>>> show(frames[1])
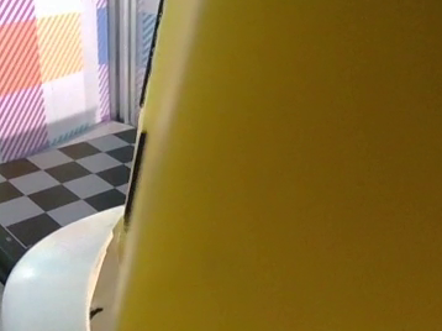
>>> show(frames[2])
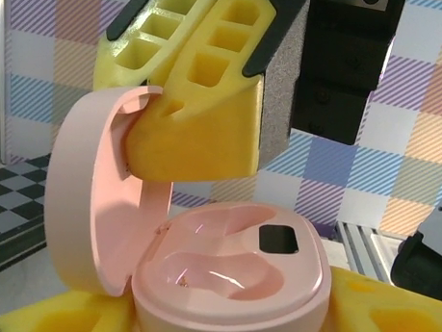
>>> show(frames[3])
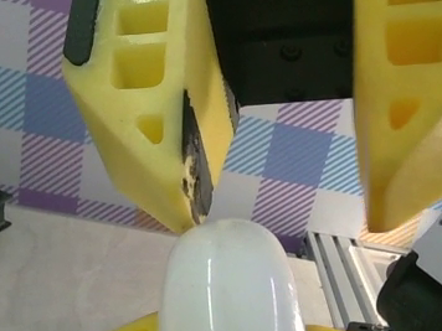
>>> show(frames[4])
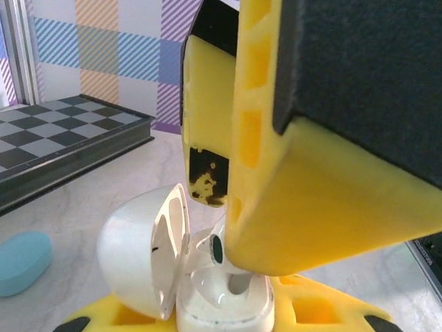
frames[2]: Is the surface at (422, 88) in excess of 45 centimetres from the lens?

Yes

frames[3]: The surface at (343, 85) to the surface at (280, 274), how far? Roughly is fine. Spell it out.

Nine centimetres

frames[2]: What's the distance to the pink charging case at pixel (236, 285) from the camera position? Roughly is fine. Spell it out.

Seven centimetres

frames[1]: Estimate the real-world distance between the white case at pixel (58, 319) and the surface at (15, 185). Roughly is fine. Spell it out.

Forty-eight centimetres

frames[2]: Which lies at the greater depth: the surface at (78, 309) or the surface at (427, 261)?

The surface at (427, 261)

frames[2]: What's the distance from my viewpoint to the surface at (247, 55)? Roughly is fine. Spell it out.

Ten centimetres

